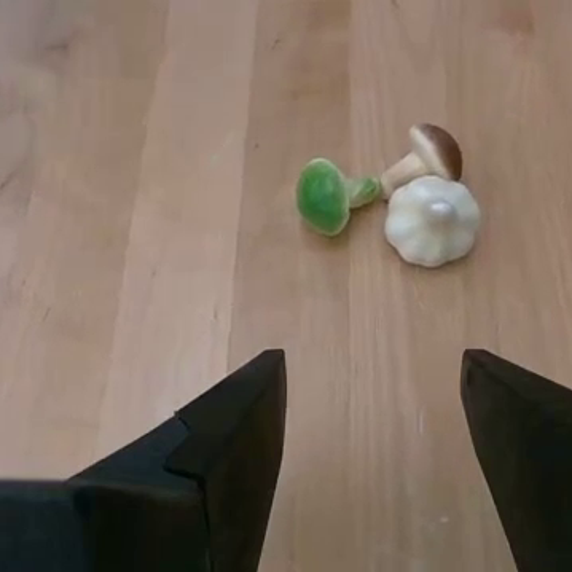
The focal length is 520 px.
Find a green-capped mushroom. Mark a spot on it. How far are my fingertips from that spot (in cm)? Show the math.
Where the fingertips would meet: pixel (377, 382), depth ≈ 11.0 cm
Green-capped mushroom: pixel (330, 193), depth ≈ 20.1 cm
Ahead = object depth − fingertip depth = 20.1 − 11.0 = 9.1 cm
Right of the fingertips ≈ -1.0 cm
Down from the fingertips ≈ -5.7 cm
Straight-line distance = √(ahead² + right² + down²) = √(9.1² + (-1.0)² + (-5.7)²) = 10.8 cm
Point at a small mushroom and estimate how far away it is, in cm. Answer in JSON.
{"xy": [432, 158], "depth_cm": 20.5}
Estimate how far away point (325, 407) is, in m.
0.193
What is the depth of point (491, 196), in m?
0.225
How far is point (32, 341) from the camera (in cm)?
20.4
